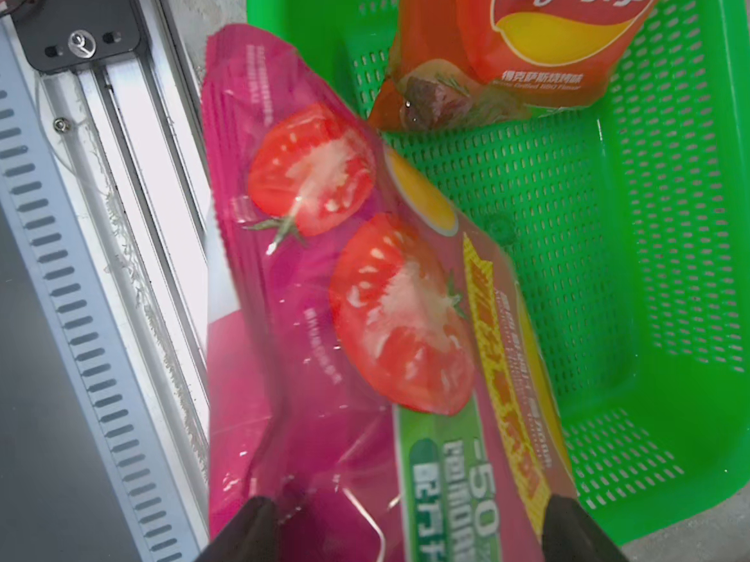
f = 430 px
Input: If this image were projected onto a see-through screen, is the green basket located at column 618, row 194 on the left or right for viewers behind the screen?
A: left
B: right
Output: A
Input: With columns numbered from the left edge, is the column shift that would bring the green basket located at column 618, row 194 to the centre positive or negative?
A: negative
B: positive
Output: A
